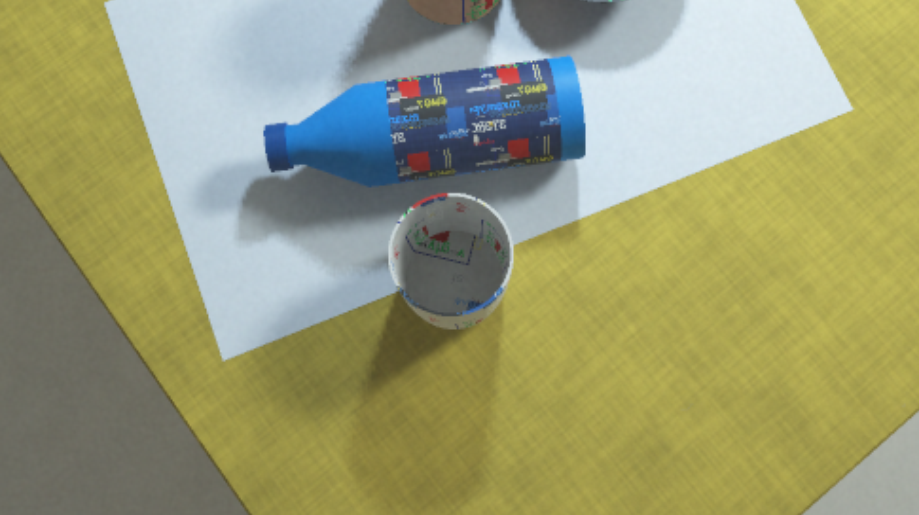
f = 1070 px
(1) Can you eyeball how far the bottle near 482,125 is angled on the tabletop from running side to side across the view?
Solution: 8°
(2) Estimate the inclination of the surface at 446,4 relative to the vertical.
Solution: 0°
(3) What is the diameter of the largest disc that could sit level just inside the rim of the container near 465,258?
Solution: 2.7 in
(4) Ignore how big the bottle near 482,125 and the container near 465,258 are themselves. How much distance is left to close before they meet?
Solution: 1.0 in
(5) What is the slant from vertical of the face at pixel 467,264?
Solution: 90°
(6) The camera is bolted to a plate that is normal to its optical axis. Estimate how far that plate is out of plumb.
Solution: 79°
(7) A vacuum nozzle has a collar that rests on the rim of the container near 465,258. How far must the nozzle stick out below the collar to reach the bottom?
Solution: 3.0 in
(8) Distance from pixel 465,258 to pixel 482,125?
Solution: 3.6 in
